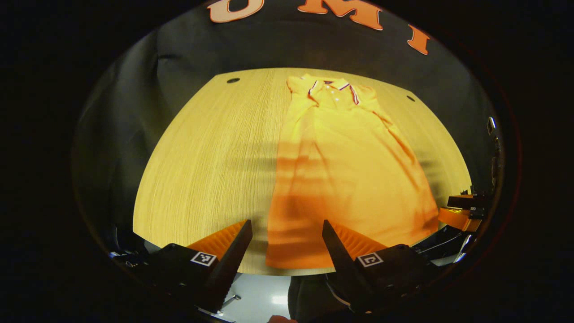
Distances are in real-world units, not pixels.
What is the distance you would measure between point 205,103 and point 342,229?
1.474ft

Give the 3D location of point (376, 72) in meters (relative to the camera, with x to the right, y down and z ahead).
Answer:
(0.406, -0.472, 0.423)

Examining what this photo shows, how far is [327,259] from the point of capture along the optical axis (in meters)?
0.14

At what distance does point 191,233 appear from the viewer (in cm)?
15.3

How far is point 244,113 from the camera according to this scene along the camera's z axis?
0.28 meters

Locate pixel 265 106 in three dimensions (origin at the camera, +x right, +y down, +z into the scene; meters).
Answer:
(-0.048, -0.145, 0.295)

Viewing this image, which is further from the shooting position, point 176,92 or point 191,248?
point 176,92

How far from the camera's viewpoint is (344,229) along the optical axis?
11.4 cm

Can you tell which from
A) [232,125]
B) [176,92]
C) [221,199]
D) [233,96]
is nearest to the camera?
[221,199]

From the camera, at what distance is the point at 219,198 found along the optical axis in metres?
0.19

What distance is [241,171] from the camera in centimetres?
20.7

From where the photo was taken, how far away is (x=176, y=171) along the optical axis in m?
0.21

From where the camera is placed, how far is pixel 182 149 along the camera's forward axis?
0.24 m

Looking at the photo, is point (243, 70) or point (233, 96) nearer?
point (233, 96)

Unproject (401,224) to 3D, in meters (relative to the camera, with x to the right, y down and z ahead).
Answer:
(0.177, 0.106, 0.150)

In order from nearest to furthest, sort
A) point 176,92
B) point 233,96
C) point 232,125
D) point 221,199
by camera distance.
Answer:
point 221,199 < point 232,125 < point 233,96 < point 176,92

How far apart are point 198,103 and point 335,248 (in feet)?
1.59

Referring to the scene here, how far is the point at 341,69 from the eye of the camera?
462 millimetres

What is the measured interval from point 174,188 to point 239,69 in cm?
59.6

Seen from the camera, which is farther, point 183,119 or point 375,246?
point 183,119

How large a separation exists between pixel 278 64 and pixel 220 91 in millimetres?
291

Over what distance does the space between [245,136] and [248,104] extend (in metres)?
0.12

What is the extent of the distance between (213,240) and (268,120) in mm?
244
